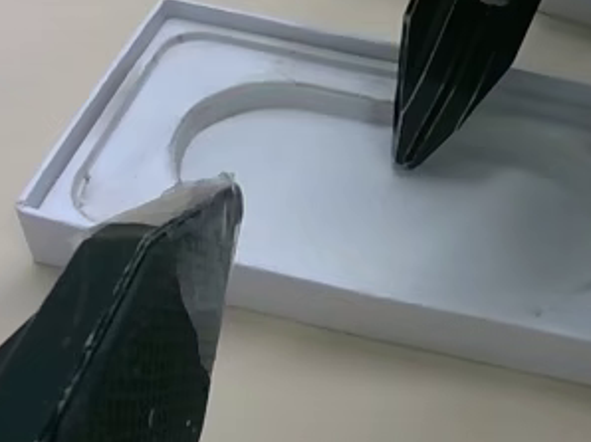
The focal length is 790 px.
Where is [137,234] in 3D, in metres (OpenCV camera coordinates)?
(-0.015, 0.001, 0.078)

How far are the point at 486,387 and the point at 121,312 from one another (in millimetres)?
136

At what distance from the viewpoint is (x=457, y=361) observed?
0.191 meters

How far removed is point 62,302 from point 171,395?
1.6cm

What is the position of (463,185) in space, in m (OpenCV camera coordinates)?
(0.050, -0.011, 0.231)

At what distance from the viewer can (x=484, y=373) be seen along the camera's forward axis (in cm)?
18.9

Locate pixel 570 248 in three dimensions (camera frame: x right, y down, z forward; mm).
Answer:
(78, 8, 216)

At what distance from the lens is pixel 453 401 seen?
185 mm

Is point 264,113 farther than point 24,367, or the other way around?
point 264,113

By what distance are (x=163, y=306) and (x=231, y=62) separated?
184 millimetres

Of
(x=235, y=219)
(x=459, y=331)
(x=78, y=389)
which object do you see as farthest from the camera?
(x=459, y=331)

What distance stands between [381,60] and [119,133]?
0.281ft

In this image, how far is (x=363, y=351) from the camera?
193 millimetres

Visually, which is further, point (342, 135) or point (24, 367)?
point (342, 135)

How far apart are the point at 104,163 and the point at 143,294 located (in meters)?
0.156

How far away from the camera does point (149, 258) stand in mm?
75

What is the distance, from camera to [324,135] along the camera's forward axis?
243mm

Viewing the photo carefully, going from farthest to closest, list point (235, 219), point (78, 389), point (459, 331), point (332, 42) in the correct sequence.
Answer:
point (332, 42) → point (459, 331) → point (235, 219) → point (78, 389)

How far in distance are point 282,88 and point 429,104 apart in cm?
5.0

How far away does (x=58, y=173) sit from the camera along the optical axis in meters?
0.218

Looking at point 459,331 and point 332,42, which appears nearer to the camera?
point 459,331

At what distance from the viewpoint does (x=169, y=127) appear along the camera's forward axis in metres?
0.234

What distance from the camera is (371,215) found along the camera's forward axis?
0.221m
